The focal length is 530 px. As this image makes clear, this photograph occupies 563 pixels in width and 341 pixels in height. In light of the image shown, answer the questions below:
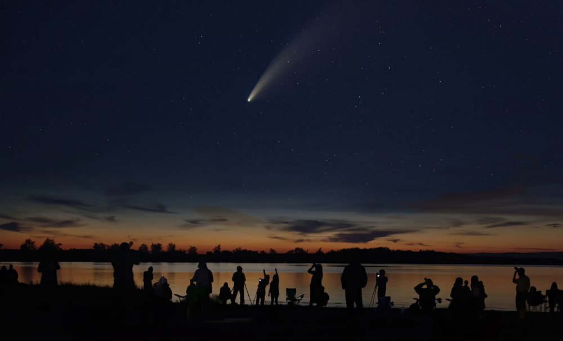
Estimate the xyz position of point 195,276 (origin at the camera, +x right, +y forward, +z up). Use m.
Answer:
(-2.69, 16.73, -3.32)

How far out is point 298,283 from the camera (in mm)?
63719

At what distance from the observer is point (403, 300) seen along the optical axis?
3897 cm

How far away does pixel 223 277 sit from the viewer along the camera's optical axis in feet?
258

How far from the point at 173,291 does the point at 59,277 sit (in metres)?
28.1

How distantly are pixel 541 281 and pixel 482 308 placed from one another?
65.5 metres

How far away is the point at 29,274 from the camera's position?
7569cm

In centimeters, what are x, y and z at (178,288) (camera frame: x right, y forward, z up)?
(-920, 4759, -1056)

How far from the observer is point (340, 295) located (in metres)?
43.3

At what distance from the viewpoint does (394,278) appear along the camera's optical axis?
79.3 m

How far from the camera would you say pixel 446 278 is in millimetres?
77938

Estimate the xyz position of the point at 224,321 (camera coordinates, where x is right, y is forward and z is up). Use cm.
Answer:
(-161, 1521, -429)

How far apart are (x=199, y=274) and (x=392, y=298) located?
2829 centimetres

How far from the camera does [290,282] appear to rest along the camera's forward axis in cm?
6775

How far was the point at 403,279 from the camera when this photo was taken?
74.0 m
